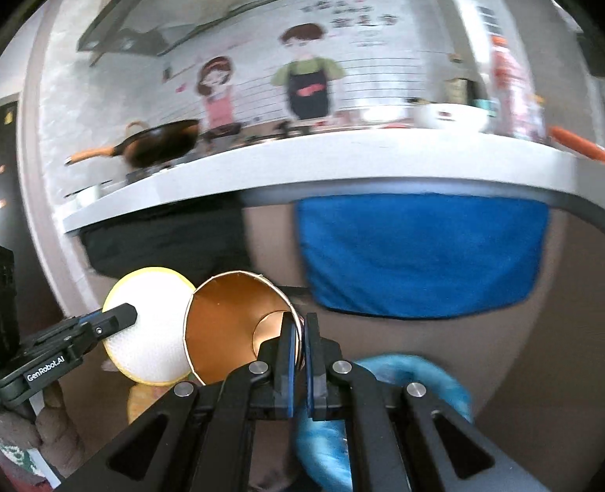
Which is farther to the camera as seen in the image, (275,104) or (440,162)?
(275,104)

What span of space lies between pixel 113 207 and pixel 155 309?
393 mm

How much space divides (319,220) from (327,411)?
248mm

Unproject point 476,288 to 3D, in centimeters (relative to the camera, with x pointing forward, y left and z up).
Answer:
(26.1, -23.6, -5.5)

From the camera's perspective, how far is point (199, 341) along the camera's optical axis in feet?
0.399

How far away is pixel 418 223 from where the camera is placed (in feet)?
0.844

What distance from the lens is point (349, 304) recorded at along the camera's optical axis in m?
0.329

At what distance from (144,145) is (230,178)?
527 millimetres

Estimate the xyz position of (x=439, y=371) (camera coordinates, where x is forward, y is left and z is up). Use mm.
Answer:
(292, -212, -189)

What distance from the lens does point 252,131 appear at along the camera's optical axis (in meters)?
0.847

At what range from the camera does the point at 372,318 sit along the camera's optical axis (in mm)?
343

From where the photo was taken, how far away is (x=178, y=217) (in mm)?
380

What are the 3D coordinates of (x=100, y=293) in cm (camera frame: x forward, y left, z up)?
(66.6, 77.0, -17.0)

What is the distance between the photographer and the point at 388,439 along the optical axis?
4.5 cm

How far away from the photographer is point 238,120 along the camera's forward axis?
0.840 m

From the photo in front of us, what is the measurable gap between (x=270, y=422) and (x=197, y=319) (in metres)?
0.256

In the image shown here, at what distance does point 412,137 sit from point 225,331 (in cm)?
24.3

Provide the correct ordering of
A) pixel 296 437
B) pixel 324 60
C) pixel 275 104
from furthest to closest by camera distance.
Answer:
1. pixel 275 104
2. pixel 324 60
3. pixel 296 437

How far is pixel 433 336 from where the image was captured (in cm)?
32.3

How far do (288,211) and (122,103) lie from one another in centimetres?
115.0

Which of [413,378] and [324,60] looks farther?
[324,60]

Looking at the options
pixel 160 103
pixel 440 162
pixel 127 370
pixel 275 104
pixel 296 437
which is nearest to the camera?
pixel 127 370

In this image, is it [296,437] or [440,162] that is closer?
[440,162]
